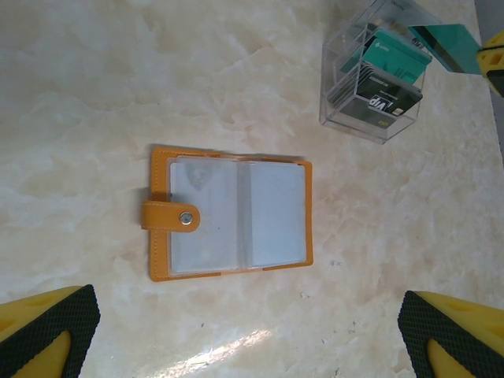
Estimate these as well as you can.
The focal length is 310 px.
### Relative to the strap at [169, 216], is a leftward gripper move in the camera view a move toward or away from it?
toward

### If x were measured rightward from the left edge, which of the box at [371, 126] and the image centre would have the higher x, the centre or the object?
the object

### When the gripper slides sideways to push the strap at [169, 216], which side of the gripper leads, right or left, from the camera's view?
left

